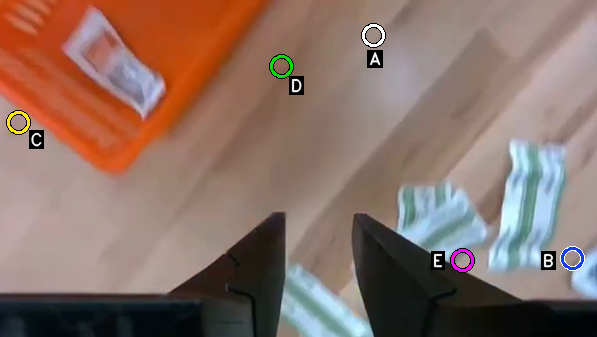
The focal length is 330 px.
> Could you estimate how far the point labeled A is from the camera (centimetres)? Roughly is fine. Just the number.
20
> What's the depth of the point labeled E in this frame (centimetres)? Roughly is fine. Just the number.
21
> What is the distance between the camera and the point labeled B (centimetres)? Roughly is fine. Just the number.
21
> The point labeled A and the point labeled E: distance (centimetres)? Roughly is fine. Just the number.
15
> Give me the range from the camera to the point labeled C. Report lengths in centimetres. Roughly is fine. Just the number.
19
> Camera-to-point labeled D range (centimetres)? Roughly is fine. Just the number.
20
